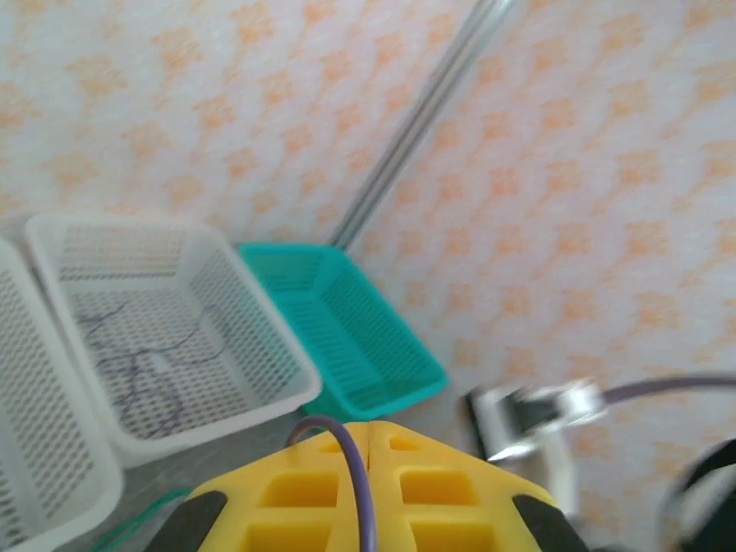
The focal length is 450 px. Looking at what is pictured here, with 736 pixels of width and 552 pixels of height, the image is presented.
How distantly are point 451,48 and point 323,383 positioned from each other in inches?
22.65

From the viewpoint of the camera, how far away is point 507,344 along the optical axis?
70.4 cm

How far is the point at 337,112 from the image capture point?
0.72 m

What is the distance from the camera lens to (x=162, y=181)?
63.3 cm

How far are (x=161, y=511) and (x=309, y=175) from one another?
0.54 metres

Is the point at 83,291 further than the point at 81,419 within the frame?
Yes

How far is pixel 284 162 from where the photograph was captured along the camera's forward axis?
0.73 metres

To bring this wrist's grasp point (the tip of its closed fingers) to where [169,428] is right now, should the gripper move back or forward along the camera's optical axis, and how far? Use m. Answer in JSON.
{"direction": "forward", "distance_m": 0.439}

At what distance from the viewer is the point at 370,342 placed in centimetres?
84.7

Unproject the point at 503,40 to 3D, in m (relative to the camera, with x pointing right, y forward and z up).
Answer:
(0.225, 0.717, 0.377)

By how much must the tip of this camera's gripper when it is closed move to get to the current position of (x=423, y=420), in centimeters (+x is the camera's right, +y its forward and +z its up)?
(10.8, 71.0, -22.0)

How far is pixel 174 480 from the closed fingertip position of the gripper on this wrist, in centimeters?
49.3

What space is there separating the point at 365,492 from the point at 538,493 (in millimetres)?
25

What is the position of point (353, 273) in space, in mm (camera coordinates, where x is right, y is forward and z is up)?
(-17, 882, 8)

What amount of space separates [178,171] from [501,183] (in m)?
0.49

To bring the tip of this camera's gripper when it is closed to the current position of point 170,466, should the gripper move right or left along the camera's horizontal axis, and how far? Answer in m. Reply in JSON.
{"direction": "left", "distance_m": 0.217}

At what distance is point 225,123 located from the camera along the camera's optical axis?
0.62 meters

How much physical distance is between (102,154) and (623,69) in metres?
0.69

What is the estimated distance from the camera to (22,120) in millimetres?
489

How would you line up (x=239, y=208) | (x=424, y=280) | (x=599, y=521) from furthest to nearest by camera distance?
(x=424, y=280), (x=239, y=208), (x=599, y=521)

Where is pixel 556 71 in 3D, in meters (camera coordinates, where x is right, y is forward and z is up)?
(0.286, 0.662, 0.303)

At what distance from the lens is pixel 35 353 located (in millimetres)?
433

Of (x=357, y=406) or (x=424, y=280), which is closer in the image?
(x=357, y=406)

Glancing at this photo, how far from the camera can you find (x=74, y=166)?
551 mm

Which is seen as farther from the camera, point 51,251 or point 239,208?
point 239,208

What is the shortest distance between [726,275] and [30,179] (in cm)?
83.2

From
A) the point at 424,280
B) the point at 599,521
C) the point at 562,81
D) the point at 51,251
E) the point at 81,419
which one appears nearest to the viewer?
the point at 81,419
